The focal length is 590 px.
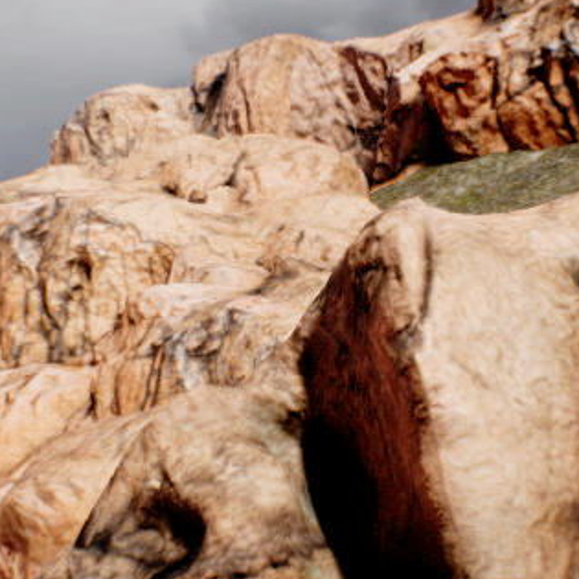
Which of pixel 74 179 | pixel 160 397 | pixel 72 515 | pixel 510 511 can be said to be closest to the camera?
pixel 510 511

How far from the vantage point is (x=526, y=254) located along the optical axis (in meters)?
4.47

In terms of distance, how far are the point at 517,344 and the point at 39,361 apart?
45474 mm

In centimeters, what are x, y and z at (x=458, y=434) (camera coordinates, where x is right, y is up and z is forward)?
(103, -86, 358)

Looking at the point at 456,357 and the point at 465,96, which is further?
the point at 465,96

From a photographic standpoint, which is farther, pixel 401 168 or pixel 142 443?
pixel 401 168

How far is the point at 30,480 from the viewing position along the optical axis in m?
8.40

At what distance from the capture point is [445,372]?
370cm

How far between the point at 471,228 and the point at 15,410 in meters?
33.3

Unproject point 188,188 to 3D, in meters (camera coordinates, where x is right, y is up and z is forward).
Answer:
(-10.42, 10.76, 61.47)

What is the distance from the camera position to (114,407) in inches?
1145

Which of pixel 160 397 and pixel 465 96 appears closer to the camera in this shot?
pixel 160 397

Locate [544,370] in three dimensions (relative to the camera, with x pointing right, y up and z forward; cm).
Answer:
(175, -54, 397)

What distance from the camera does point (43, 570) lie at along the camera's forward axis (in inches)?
278

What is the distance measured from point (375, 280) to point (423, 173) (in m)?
61.3

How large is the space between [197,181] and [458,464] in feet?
198

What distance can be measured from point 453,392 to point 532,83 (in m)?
56.7

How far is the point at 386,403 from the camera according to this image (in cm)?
425

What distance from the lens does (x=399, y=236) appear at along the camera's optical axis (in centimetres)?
418

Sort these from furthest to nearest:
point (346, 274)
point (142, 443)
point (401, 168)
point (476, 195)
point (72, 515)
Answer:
point (401, 168), point (476, 195), point (72, 515), point (142, 443), point (346, 274)

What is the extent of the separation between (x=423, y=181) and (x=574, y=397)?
5903 centimetres

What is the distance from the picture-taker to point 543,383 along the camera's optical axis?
392 centimetres

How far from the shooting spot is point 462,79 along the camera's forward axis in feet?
191
